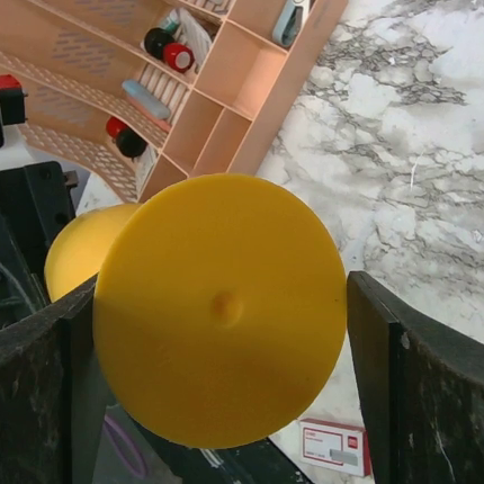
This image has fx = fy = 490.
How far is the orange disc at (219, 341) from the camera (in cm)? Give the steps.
Physical span ≈ 7.1 cm
Endpoints: (219, 175), (219, 447)
Span in the image = 447 - 175 = 272 px
Depth = focal length * physical span / span in the image = 490 * 7.1 / 272 = 12.8 cm
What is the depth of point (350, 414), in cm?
45.0
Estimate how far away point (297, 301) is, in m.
0.133
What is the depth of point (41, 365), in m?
0.087
